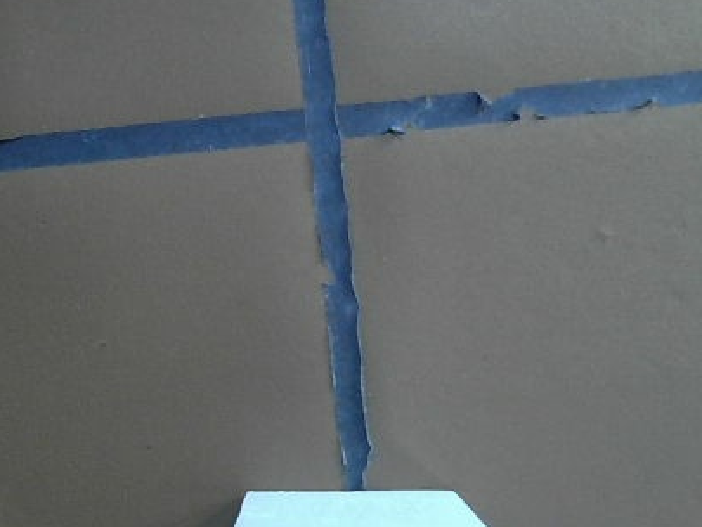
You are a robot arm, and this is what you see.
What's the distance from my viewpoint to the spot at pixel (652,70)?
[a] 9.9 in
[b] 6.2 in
[a]

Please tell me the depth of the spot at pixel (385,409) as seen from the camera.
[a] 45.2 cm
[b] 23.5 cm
[b]

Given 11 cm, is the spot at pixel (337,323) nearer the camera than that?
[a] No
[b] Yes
[a]

